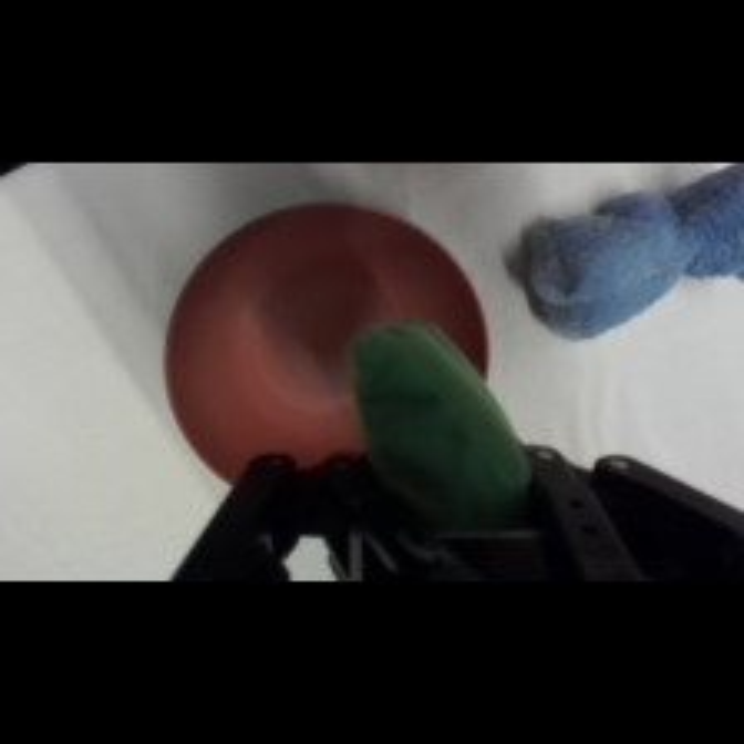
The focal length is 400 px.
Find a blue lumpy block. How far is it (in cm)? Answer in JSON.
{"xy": [622, 267], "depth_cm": 23.1}
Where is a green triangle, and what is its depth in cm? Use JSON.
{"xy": [440, 423], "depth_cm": 11.4}
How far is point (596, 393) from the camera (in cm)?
31.9
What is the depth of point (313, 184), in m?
0.245
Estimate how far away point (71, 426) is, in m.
0.269
